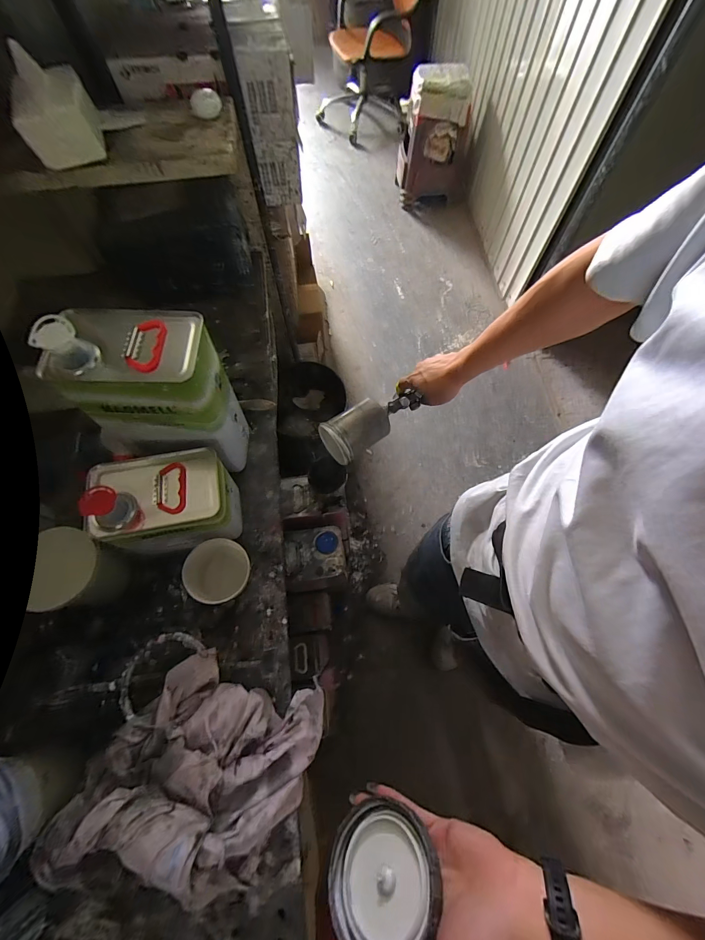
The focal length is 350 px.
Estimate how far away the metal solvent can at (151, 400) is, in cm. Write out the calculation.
Endpoints: (37, 375), (228, 375)
Real span ≈ 29.1 cm
Span in pixels = 228 − 37 = 191 px
Depth = focal length × real span ÷ span in pixels = 350 × 29.1 ÷ 191 = 53.3 cm
